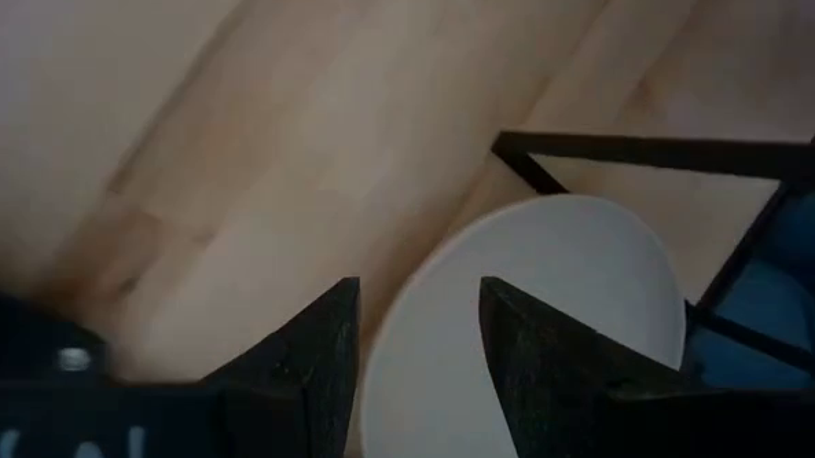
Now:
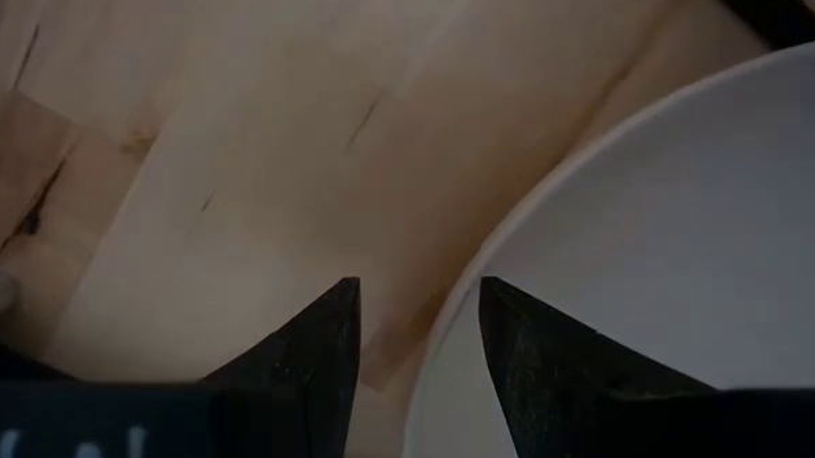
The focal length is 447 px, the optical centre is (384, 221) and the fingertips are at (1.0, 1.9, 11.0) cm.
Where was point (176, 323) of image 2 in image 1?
[212, 347]
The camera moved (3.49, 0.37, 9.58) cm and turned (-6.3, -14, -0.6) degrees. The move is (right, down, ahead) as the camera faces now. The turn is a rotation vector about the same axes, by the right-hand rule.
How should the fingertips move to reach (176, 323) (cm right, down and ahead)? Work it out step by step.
Same point in image 1: (212, 347)
Lens distortion: small
Corrected for the turn = (212, 347) rotated by (6.3, 14, 0.6) degrees = (330, 288)
Disparity in x = 330 − 176 = 154 px
Pixels from centre = 330 − 384 = -54 px
Depth = (focal length × move right − pixels from centre × move ahead) ÷ disparity = (447 × 3.49 − (-54) × 9.58) ÷ 154 = (1560.03 − (-517.32)) ÷ 154 = 2077.35 ÷ 154 = 13.5 cm
Right of the camera = (x − centre x) × depth ÷ focal length = (176 − 384) × 13.5 ÷ 447 = -6.3 cm
Down from the camera = (y − centre y) × depth ÷ focal length = (323 − 221) × 13.5 ÷ 447 = 3.1 cm
From the fingertips = (right, down, depth) − fingertips = (-6.3, 3.1, 13.5) − (1.0, 1.9, 11.0) = (-7.3, 1.2, 2.5) cm
Between the fingers? no
